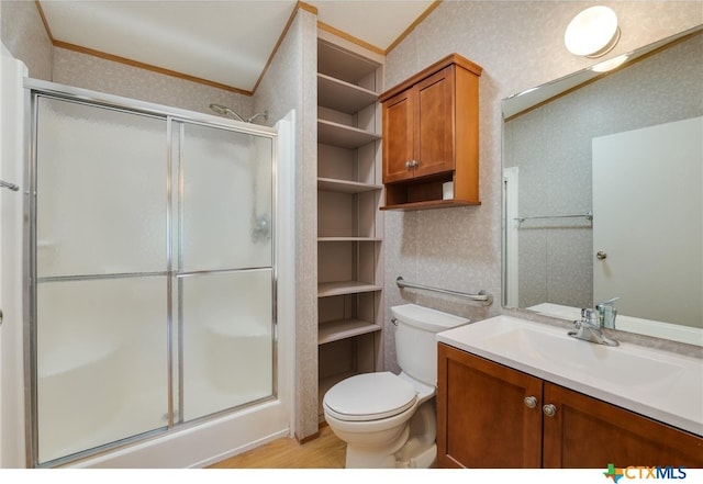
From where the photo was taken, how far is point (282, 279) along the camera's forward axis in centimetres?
176

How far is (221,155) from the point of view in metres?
1.65

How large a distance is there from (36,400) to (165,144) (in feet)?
4.30

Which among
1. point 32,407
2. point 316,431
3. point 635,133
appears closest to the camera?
point 635,133

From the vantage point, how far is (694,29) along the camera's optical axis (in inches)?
36.2

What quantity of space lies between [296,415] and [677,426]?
5.29 ft

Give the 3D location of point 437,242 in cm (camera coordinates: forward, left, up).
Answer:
(173, -52, 0)

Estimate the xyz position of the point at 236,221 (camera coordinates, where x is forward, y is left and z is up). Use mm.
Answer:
(1691, 684, 124)

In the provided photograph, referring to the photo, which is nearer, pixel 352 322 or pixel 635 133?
pixel 635 133

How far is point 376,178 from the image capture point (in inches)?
83.1

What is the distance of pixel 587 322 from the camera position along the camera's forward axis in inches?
43.7

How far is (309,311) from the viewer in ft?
5.54

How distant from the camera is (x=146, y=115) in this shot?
4.75ft

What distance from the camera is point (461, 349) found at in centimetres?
110

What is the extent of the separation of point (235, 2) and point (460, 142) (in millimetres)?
1489

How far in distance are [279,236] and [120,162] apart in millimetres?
861

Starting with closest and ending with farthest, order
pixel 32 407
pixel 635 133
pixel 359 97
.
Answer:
pixel 635 133 → pixel 32 407 → pixel 359 97

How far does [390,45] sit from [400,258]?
4.97 ft

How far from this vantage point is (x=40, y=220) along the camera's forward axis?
4.13ft

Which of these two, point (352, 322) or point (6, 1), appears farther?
point (352, 322)

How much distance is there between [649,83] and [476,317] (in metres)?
1.16

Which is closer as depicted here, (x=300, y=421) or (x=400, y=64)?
(x=300, y=421)

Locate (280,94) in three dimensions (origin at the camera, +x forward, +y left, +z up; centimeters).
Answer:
(195, 49, 101)
